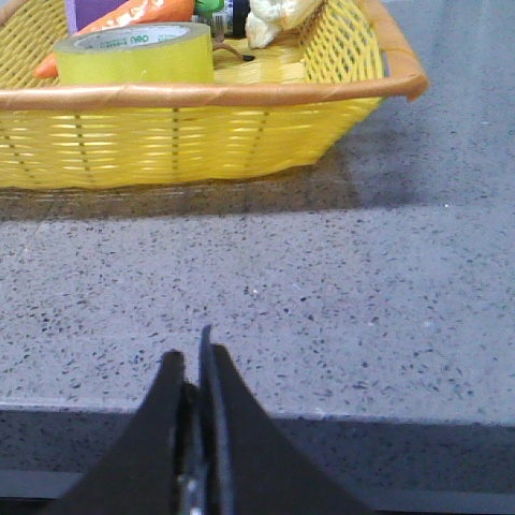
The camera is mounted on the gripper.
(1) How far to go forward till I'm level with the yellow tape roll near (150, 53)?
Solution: about 0.250 metres
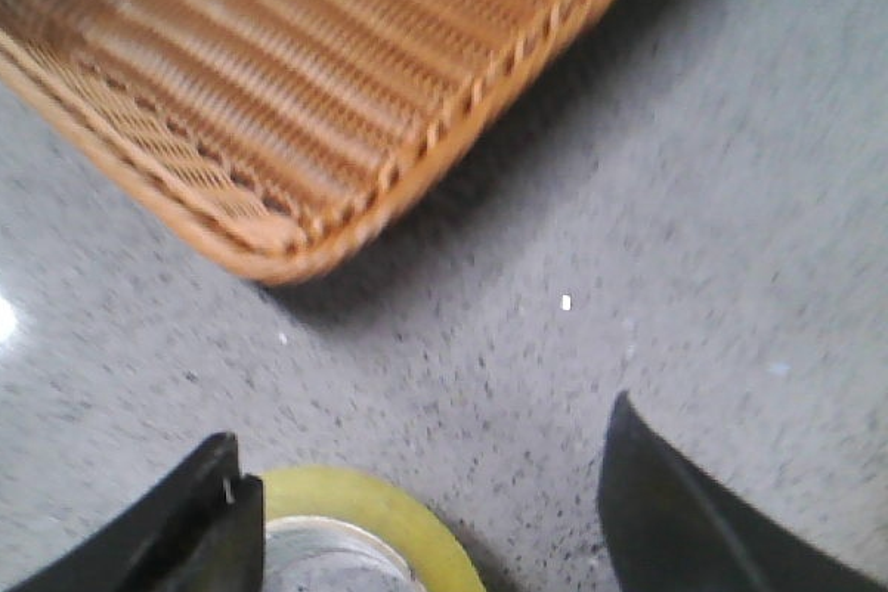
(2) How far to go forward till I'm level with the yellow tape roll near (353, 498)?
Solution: about 0.076 metres
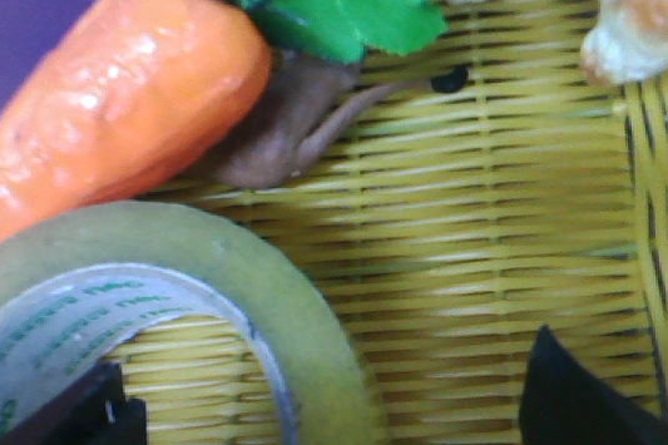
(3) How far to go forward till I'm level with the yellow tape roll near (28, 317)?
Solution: about 0.026 metres
